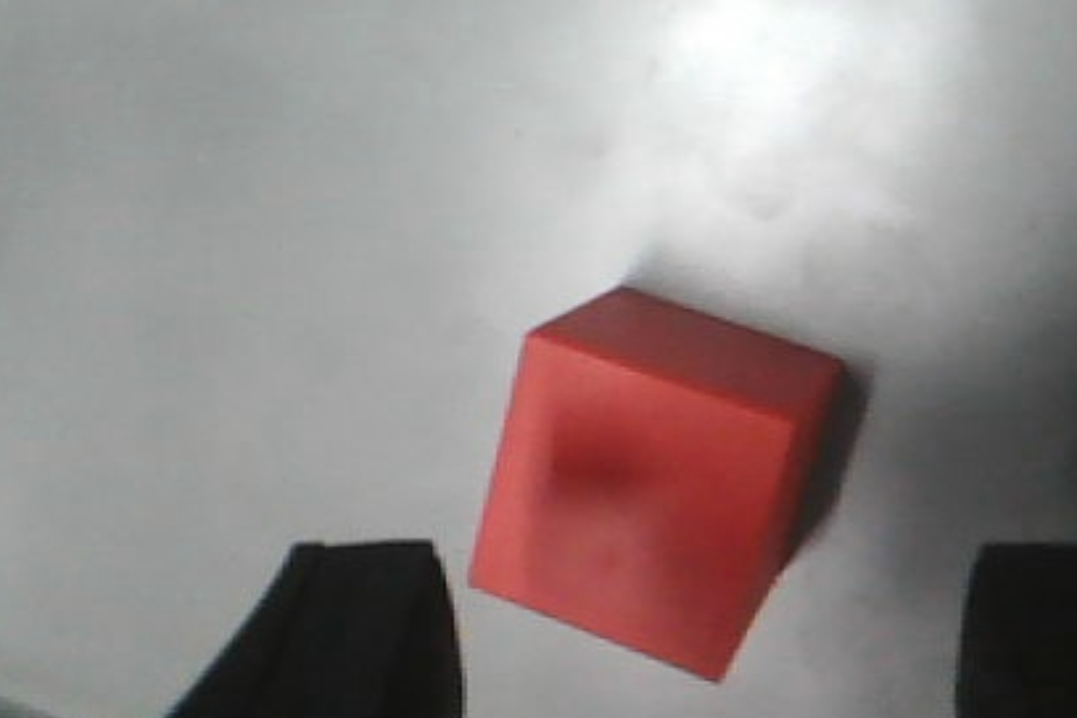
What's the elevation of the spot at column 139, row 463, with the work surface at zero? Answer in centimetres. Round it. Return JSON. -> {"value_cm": 0}
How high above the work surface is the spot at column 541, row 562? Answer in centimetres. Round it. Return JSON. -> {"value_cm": 3}
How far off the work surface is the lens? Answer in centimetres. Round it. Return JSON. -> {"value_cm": 17}
